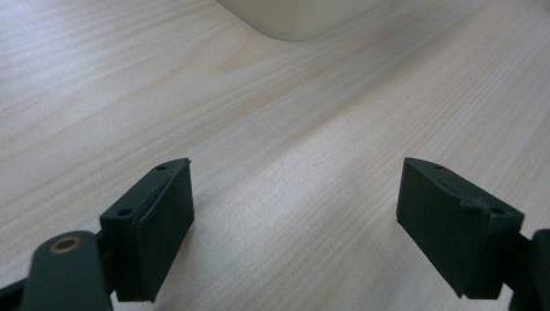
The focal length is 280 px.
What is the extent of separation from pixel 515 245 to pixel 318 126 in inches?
3.51

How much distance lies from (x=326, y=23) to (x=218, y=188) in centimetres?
12.3

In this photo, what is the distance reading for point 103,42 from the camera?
5.83 inches

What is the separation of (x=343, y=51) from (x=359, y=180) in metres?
0.089

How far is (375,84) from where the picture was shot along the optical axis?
0.160m

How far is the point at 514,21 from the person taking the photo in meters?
0.224

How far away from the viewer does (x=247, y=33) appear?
168 mm

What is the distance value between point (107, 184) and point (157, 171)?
0.136 ft

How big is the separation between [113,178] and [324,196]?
85 mm

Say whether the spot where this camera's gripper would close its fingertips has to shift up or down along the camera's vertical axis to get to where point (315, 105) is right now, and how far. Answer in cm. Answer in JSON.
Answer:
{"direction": "up", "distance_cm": 3.3}

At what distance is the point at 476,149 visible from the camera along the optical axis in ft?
0.476

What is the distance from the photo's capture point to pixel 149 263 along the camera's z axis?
0.066 m

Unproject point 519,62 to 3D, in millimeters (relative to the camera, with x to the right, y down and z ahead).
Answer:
(169, -64, 193)

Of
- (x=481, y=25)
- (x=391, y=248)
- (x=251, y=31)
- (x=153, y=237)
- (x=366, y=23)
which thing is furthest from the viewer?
(x=481, y=25)

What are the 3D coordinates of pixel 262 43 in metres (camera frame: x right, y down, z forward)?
(-0.007, -0.066, 0.166)

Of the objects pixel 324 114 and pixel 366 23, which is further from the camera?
pixel 366 23

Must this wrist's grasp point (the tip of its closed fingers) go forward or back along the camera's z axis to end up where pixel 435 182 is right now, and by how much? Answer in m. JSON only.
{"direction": "back", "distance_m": 0.036}

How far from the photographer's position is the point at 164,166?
0.279ft

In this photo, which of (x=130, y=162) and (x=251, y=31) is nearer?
(x=130, y=162)

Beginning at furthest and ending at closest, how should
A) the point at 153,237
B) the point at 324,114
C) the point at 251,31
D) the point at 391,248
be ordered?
the point at 251,31, the point at 324,114, the point at 391,248, the point at 153,237

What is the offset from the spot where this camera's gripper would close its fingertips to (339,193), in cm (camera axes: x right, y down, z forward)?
(1.8, 0.9, 0.7)

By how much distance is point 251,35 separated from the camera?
0.168 meters

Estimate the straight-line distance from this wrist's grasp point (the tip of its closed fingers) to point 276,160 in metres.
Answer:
0.015

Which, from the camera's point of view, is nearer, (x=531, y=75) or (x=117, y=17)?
(x=117, y=17)

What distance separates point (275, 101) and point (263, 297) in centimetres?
8.9

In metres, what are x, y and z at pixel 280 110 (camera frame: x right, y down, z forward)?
(0.003, -0.022, 0.140)

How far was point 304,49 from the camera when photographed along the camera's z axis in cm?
16.8
